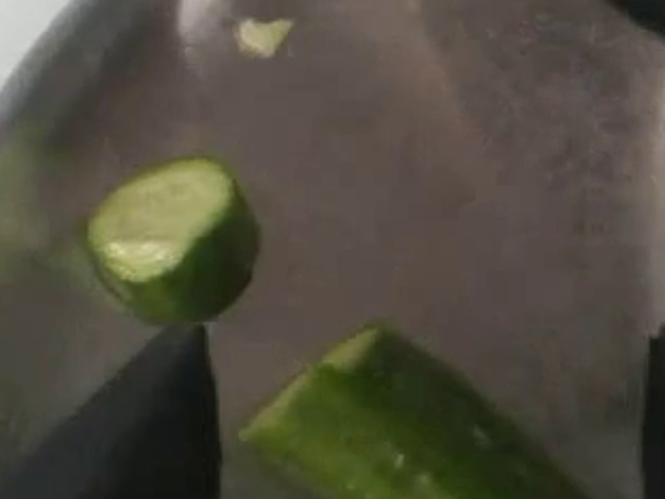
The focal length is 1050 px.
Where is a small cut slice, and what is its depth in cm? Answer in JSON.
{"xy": [173, 239], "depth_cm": 17.2}
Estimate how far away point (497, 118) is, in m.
0.211
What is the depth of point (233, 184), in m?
0.181
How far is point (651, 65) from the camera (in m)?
0.227
